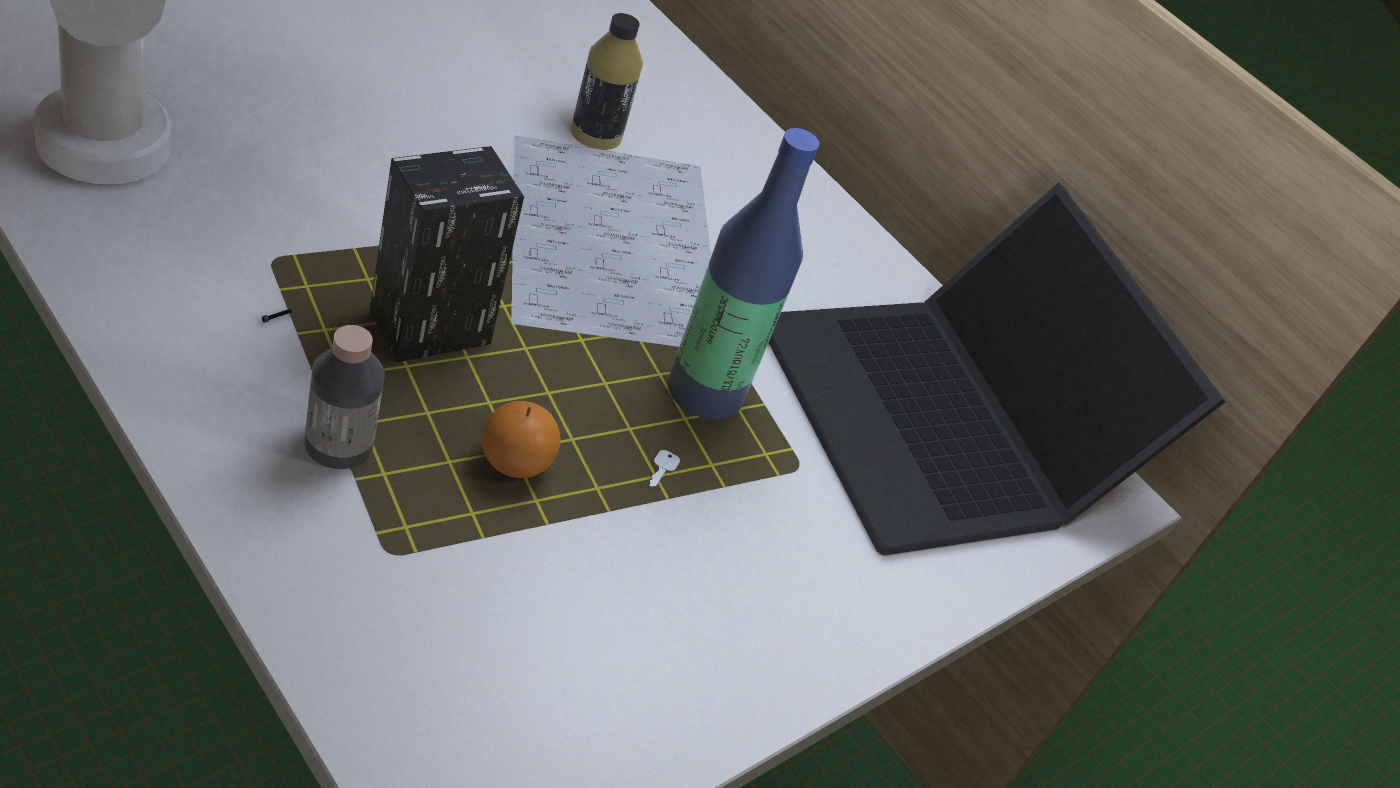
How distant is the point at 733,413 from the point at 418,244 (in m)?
0.344

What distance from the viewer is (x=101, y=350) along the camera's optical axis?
1253 millimetres

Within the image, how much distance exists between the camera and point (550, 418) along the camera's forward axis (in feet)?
4.122

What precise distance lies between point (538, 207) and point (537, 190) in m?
0.028

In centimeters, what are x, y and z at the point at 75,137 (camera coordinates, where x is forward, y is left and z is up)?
(137.3, 58.2, 23.9)

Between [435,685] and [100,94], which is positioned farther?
[100,94]

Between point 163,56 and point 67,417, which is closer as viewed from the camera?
point 163,56

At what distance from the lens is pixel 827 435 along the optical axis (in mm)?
1395

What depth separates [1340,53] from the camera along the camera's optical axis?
408.3 centimetres

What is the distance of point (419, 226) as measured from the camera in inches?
47.99

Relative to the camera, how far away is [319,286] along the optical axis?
1371mm

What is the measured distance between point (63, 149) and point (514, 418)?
0.512 m

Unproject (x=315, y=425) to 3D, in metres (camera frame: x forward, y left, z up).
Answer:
(1.203, 0.314, -0.026)

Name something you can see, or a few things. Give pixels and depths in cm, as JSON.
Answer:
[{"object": "key", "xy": [664, 466], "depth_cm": 132.5}]

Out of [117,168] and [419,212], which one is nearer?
[419,212]

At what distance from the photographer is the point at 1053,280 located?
1.476 m

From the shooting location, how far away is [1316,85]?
390.7cm

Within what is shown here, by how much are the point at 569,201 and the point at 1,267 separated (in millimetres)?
1194
